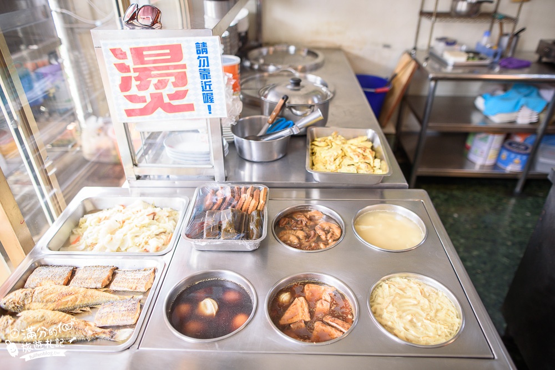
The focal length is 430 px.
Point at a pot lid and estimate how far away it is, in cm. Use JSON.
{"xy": [296, 92], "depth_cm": 154.6}
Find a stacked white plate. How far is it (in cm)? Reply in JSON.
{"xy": [191, 147], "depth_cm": 129.9}
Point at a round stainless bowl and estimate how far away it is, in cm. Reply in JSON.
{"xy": [429, 283], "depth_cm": 98.6}
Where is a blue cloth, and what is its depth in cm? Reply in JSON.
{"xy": [514, 100], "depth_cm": 214.8}
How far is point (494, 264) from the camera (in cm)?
182.1
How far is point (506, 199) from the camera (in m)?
2.261
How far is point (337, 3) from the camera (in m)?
2.377
